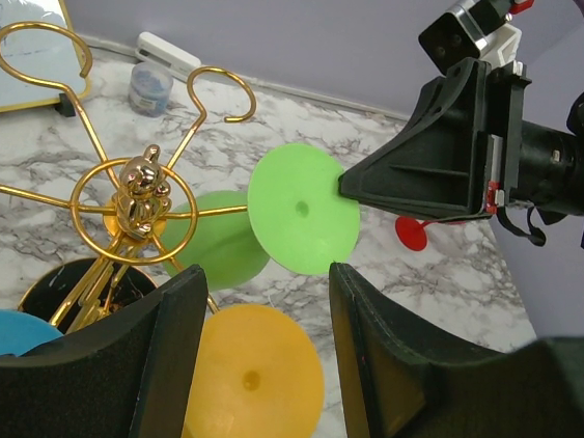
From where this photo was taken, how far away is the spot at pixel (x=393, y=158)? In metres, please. Close to 0.250 m.
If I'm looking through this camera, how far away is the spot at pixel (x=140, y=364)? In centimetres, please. That's 8.0 cm.
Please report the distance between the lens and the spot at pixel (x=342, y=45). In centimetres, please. Depth: 75.1 cm.
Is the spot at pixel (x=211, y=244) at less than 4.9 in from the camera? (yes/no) no
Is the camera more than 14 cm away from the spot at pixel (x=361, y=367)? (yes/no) no
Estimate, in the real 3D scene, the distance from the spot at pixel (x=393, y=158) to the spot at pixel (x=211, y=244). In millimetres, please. Roughly 150 mm in a straight line.
